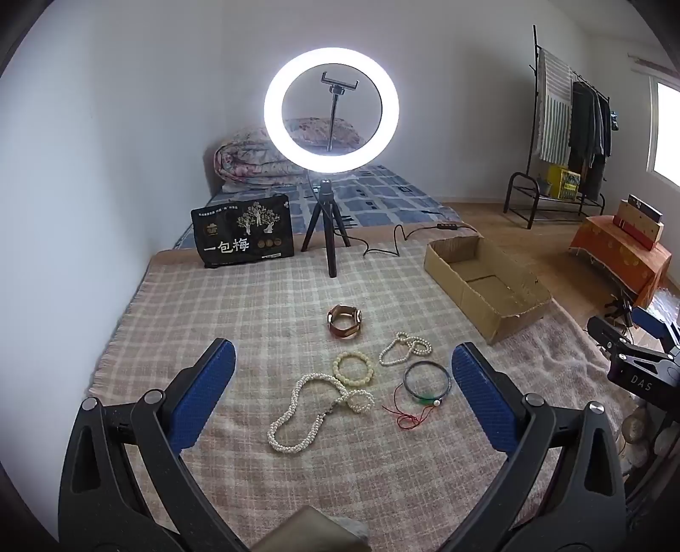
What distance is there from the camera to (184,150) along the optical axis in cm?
80.8

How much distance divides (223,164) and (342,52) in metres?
0.910

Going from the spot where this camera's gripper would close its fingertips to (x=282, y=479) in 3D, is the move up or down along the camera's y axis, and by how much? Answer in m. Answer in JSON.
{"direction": "down", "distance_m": 0.207}

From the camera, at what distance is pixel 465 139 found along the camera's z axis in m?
1.715

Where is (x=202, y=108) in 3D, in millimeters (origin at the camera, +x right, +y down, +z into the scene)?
(-657, -756, 949)

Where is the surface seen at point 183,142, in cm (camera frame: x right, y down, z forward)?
(-60.2, -48.0, 79.0)

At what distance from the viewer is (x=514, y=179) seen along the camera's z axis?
5.583ft

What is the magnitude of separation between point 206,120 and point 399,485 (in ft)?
4.787

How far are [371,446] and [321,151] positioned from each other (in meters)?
0.504

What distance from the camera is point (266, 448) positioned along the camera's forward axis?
0.836ft

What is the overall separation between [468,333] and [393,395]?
0.600ft

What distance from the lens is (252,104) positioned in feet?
4.464

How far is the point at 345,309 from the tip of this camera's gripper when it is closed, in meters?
0.325

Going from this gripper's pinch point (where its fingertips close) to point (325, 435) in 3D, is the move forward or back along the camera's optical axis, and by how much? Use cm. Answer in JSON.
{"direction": "forward", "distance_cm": 14.2}

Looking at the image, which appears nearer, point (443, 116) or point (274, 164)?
point (274, 164)

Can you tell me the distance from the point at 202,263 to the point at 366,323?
439 mm

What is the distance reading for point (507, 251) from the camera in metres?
1.324

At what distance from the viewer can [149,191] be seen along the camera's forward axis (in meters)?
0.579

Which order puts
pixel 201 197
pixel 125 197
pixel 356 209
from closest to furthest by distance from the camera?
pixel 125 197 < pixel 356 209 < pixel 201 197

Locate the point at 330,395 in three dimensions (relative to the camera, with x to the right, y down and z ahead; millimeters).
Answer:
(-13, 171, 320)

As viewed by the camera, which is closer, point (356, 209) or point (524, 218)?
point (356, 209)

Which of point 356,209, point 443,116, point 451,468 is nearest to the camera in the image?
point 451,468

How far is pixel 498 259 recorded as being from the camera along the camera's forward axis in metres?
0.528

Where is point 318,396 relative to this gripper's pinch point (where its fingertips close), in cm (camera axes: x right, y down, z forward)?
(-2.9, 13.7, 18.9)

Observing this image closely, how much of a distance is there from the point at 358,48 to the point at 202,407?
1.913 m

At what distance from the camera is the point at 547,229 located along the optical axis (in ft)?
5.323
